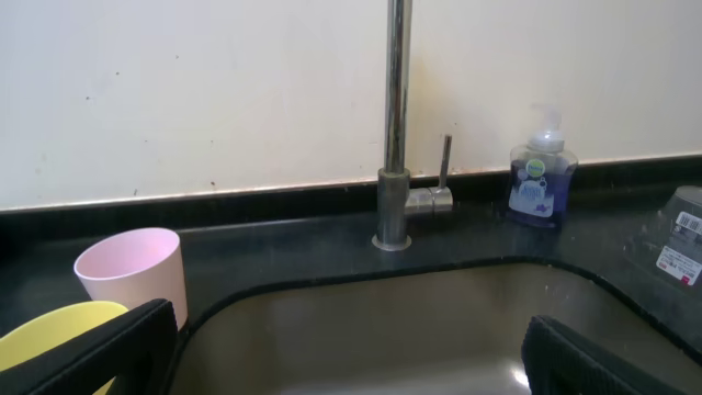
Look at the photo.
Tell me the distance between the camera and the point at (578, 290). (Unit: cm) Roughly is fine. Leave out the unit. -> 37
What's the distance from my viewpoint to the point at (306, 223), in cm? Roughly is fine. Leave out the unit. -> 49
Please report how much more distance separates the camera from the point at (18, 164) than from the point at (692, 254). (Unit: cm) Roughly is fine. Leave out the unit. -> 10
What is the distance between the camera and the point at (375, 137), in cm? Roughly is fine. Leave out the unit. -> 49
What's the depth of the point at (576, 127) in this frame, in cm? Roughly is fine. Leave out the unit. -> 54
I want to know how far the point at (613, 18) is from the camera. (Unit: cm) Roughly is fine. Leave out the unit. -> 48
